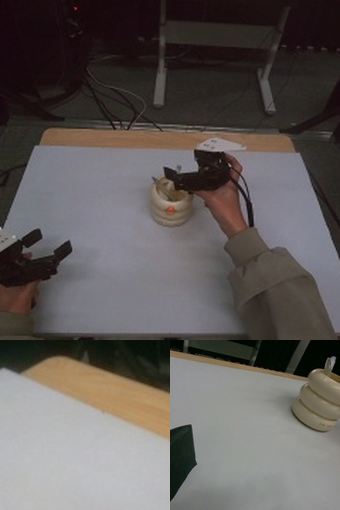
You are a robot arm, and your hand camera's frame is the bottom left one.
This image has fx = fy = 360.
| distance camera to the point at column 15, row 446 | 38.9 cm. |
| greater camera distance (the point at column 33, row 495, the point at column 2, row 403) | The point at column 2, row 403. |
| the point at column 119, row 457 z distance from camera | 34.9 cm. |
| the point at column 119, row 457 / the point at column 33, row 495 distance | 9.0 cm. |
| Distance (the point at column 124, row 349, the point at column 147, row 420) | 111.9 cm. |
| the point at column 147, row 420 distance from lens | 42.6 cm. |
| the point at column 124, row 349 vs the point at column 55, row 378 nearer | The point at column 55, row 378. |
